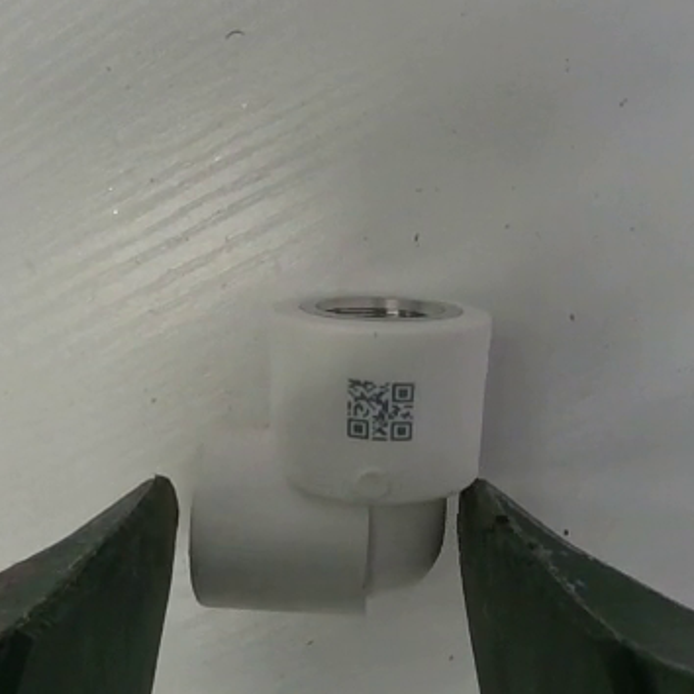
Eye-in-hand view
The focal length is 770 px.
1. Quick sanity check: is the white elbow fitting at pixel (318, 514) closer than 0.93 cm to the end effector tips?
nope
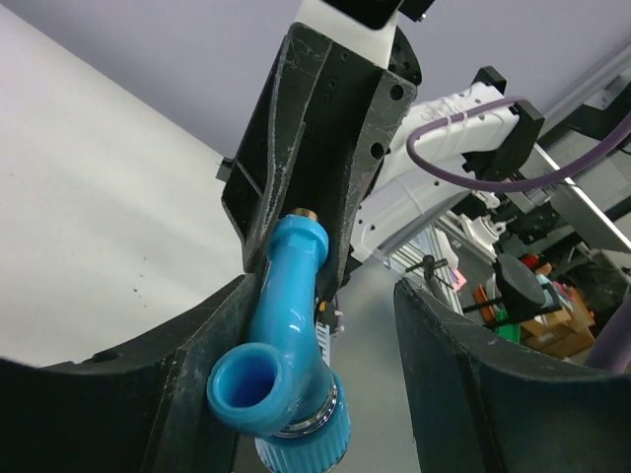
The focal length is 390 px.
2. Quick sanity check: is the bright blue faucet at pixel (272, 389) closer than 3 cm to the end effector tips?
nope
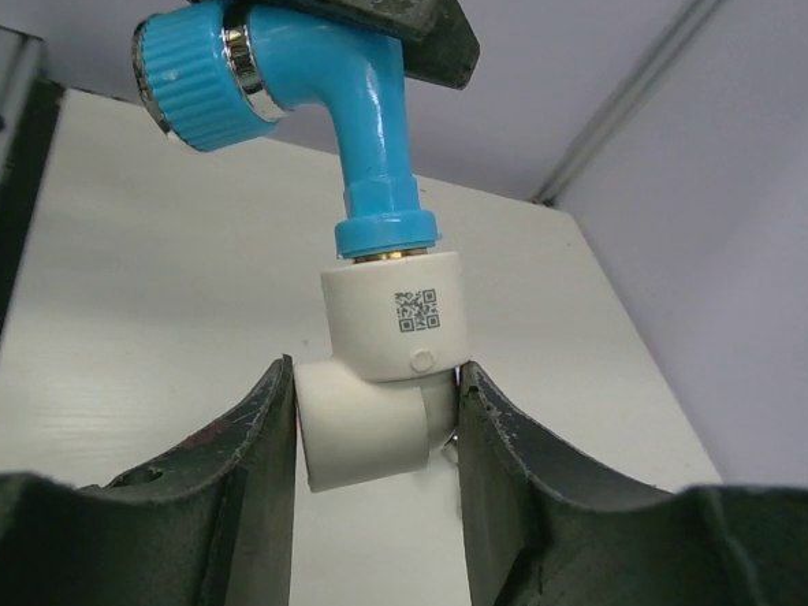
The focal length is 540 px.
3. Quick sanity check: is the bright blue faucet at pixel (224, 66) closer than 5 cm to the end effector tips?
nope
